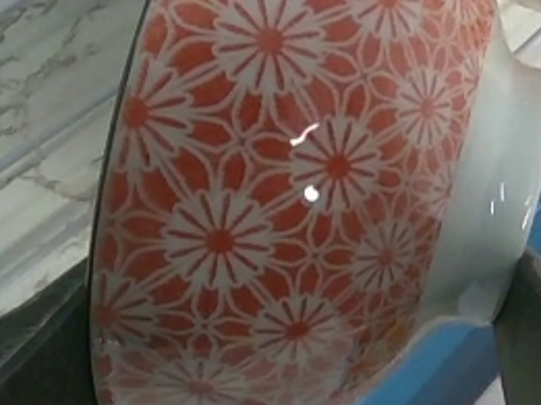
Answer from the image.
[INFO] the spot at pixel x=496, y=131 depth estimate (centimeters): 11.8
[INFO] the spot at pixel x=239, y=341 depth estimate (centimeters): 11.0
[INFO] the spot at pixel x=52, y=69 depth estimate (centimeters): 18.7
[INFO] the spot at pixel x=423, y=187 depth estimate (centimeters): 11.0
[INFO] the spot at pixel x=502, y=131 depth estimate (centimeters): 12.0
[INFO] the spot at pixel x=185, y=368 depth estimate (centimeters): 11.2
